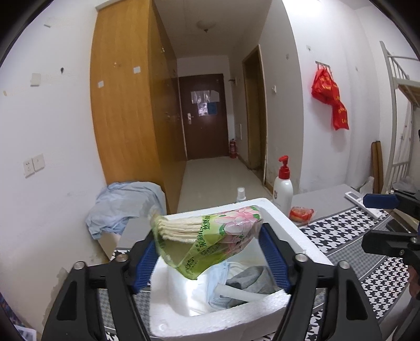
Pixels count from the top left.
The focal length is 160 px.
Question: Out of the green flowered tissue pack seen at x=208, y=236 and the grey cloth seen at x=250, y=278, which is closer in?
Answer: The green flowered tissue pack.

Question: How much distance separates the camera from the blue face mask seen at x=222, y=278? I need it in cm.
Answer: Approx. 22.9 centimetres.

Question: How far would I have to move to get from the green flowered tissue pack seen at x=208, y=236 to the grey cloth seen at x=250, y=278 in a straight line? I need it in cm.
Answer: Approx. 17.6 centimetres.

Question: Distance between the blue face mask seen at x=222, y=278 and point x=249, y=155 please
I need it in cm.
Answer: Approx. 278.0 centimetres.

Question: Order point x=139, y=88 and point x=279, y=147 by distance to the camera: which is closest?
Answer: Point x=139, y=88.

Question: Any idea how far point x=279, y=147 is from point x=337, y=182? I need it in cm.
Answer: Approx. 82.4 centimetres.

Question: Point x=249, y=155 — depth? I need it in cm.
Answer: Approx. 285.0 centimetres.

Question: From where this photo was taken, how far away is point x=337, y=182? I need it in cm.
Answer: Approx. 144.5 centimetres.

